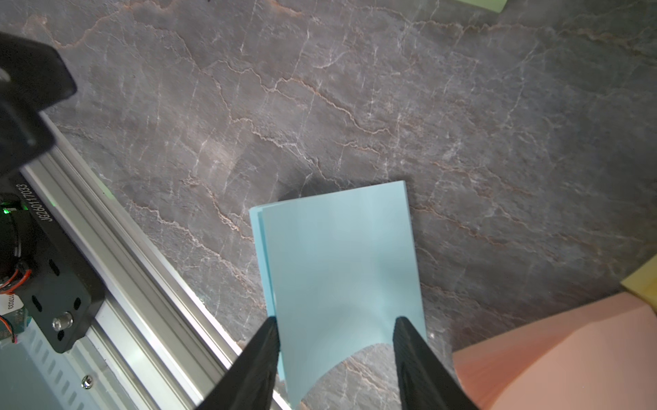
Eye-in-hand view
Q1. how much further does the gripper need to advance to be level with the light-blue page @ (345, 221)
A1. That'd be 3.9 cm.

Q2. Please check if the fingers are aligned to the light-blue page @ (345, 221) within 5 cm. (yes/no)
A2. yes

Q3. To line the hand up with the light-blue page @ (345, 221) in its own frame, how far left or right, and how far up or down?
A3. Go 0.5 cm right and 2.5 cm up.

